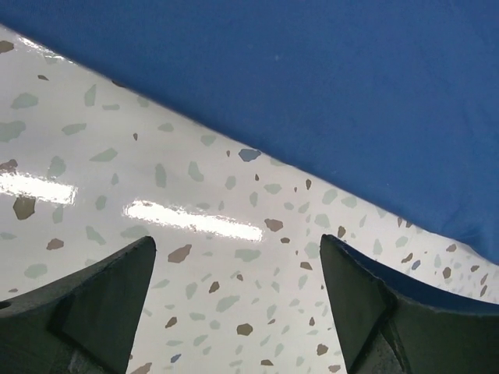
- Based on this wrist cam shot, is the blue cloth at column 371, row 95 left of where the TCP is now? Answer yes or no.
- no
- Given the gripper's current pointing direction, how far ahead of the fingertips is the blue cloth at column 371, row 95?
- 6.7 inches
